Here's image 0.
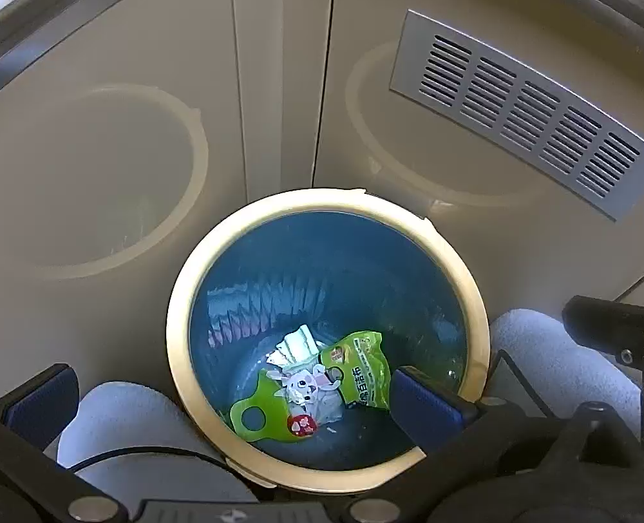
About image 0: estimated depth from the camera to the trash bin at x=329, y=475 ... 346 millimeters
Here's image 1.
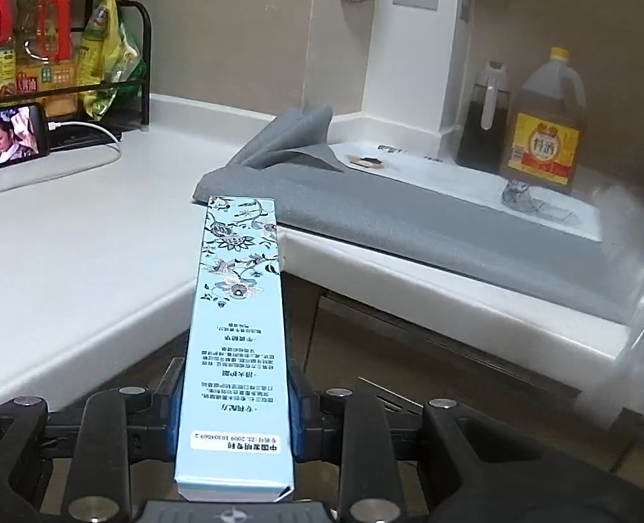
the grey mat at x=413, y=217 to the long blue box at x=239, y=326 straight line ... 384 millimeters
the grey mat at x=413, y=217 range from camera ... 485 millimeters
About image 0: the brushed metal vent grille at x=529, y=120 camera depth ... 340 millimeters
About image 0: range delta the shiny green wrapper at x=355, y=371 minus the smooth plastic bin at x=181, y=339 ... 215 millimeters
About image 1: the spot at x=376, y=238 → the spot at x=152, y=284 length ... 201 millimeters
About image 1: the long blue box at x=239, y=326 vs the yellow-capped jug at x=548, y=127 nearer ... the long blue box
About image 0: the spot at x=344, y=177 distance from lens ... 519 millimeters
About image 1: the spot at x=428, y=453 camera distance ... 90 millimeters
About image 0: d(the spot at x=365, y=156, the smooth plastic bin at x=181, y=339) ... 253 millimeters
